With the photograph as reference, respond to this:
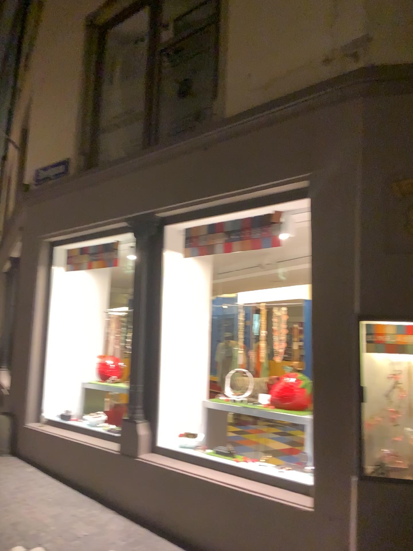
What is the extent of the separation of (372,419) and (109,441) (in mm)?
2804

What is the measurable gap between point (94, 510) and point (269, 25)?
442 cm

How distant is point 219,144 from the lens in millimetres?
3914

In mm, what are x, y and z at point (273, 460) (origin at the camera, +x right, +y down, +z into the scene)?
(525, 1484, 3555)

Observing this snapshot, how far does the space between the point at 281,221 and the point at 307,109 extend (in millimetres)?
901

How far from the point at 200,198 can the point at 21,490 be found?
3.29m

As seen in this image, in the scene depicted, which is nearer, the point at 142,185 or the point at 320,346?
the point at 320,346

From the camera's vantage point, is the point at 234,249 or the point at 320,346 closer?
the point at 320,346

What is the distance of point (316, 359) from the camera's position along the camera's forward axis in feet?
10.2

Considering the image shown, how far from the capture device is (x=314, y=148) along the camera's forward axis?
10.9ft

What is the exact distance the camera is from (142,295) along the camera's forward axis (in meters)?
4.50

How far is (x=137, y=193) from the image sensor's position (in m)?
4.56

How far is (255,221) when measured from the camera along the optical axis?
3.93m

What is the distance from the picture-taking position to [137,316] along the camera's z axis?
14.8 ft

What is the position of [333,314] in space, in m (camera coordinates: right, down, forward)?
(0.86, 0.30, 3.07)

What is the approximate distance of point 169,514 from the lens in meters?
3.75

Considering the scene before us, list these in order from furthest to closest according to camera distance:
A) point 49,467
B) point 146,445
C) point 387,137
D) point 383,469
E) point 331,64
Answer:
point 49,467 → point 146,445 → point 331,64 → point 387,137 → point 383,469

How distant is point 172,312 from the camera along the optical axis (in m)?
4.67

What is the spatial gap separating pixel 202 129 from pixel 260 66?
0.70 m

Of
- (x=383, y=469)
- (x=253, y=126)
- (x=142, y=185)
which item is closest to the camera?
(x=383, y=469)

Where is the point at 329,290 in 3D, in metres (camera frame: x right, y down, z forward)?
(0.84, 0.14, 3.11)

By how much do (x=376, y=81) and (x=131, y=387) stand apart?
3330 millimetres

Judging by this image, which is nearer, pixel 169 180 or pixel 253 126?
pixel 253 126
